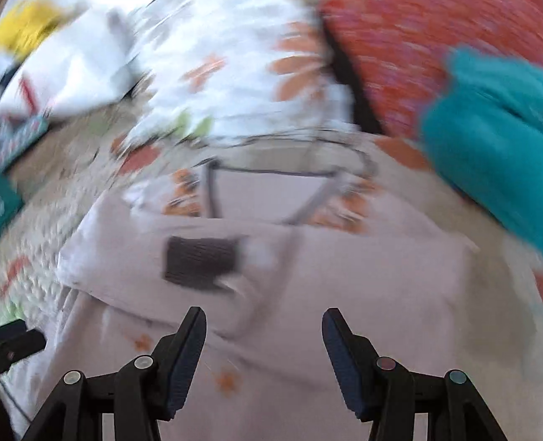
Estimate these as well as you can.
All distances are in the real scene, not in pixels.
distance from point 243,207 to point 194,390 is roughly 20.3 centimeters
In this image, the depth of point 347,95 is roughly 40.9 centimeters.
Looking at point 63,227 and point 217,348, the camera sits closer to point 217,348.
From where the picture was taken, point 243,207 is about 29.9 centimeters away.
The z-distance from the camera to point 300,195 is 29.8 centimeters.
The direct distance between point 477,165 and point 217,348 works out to 34.0 centimeters.
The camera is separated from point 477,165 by 23.1 centimeters.
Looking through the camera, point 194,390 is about 15.6 centimeters away.
